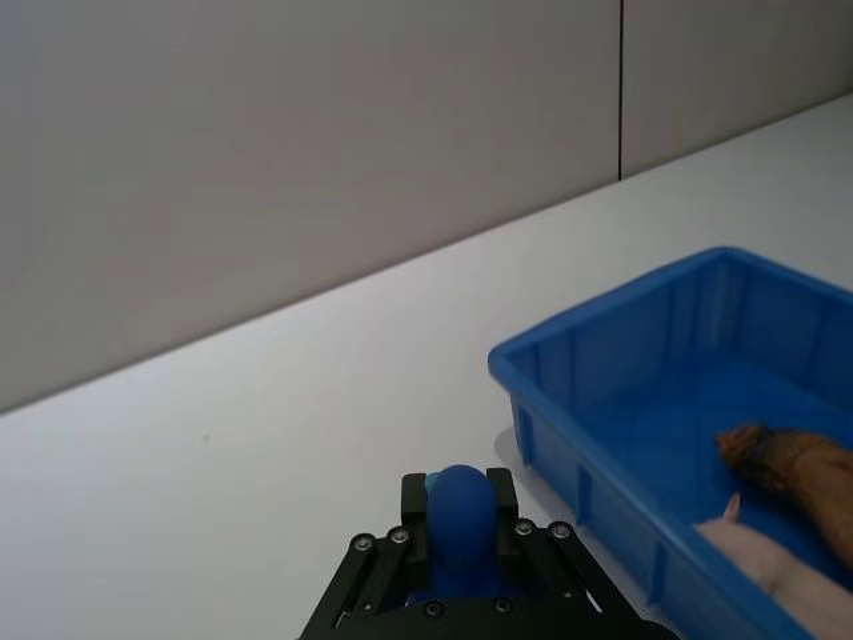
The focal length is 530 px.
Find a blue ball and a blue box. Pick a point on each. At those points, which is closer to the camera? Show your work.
Blue ball: pixel (460, 506), depth ≈ 15.1 cm
Blue box: pixel (724, 339), depth ≈ 33.4 cm
Compare the depths: 15.1 < 33.4
Closer: blue ball
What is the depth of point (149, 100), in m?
0.373
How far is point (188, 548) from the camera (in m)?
0.277
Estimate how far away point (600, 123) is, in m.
0.568
